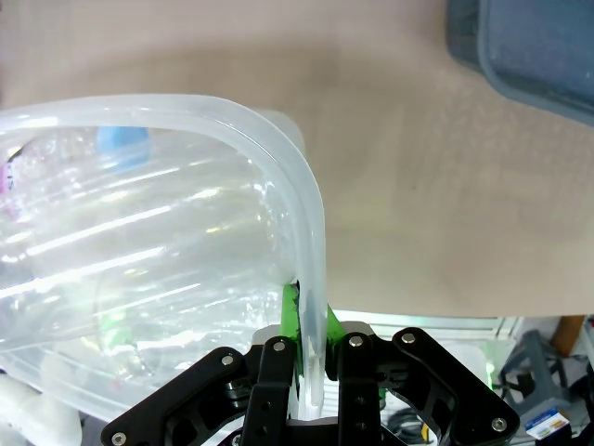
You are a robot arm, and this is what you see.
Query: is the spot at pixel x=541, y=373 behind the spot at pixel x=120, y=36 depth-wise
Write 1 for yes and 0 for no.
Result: 1
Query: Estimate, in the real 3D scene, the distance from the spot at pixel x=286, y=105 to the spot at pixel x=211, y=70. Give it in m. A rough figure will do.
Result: 0.08
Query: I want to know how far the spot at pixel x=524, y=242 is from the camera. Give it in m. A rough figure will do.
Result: 0.29
